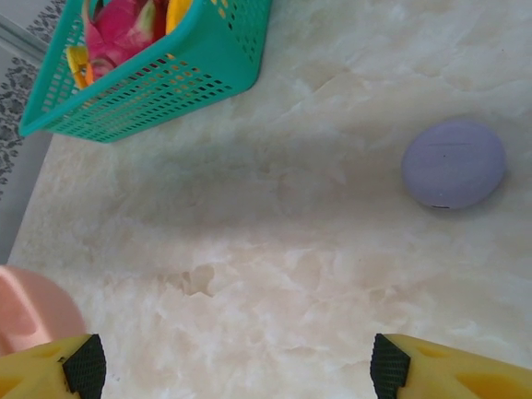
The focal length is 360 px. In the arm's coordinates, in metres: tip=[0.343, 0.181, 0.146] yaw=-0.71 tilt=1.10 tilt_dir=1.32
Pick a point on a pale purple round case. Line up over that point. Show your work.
Pale purple round case: at (455, 161)
Spot straight below the gripper: (411, 375)
Offset right in the image: about 0.050 m
Offset up in the image: about 0.097 m
Image right, in the arm's axes = (cos(yaw), sin(yaw)) = (cos(-0.71), sin(-0.71)) = (0.758, -0.652)
Image up, in the arm's axes = (-sin(yaw), cos(yaw)) = (0.652, 0.758)
Move = offset right * image right + offset up * image up = 0.050 * (0.758, -0.652) + 0.097 * (0.652, 0.758) = (0.101, 0.041) m
Target = tip + move = (0.343, 0.181) + (0.101, 0.041) = (0.444, 0.222) m
Distance to move = sqrt(0.101^2 + 0.041^2) = 0.109 m
Lined up before the move (within 0.02 m)? 0.109 >= 0.02, so no
